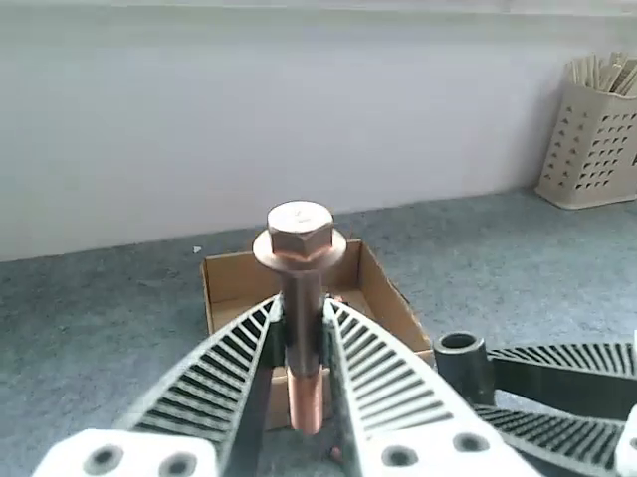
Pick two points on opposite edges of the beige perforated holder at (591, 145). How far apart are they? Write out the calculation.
True size: about 16.0 cm
Opposite edges: (582, 208), (608, 93)
Apparent size = sqrt((608 - 582)^2 + (208 - 93)^2) = 118 px
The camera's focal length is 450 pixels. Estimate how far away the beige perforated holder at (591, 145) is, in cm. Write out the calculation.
Depth = focal length * true size / apparent size = 450 * 16.0 / 118 = 61.0 cm
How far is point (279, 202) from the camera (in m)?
0.541
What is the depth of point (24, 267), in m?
0.452
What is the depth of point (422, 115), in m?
0.550
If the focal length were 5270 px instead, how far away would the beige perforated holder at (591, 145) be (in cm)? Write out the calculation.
Depth = focal length * true size / apparent size = 5270 * 16.0 / 118 = 714.6 cm
